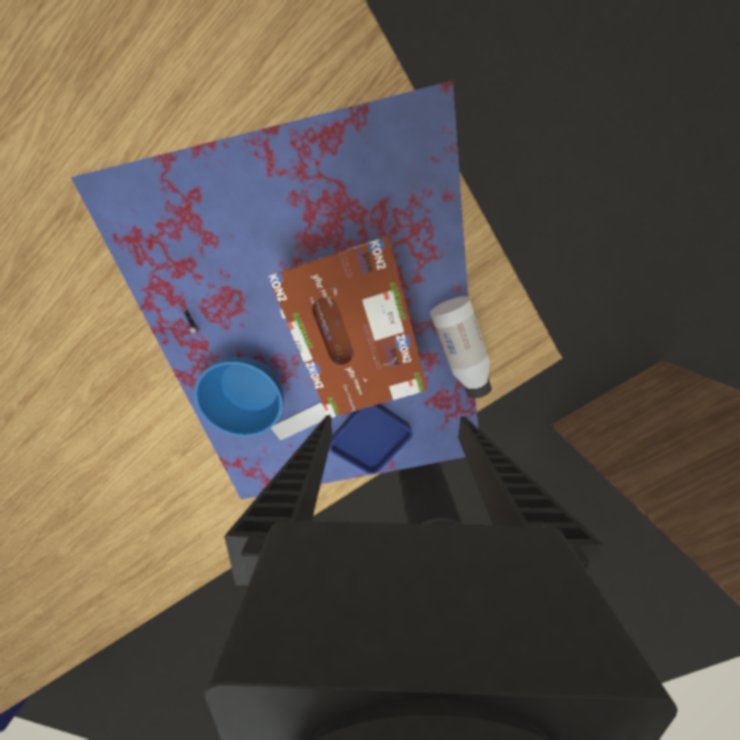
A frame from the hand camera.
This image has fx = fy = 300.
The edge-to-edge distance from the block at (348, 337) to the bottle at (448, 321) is 1 in.
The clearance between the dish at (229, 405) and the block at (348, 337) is 2 in.
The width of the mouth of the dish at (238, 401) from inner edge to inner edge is 4 in.
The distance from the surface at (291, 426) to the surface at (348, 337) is 7 in.
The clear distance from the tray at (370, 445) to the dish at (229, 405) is 3 in.
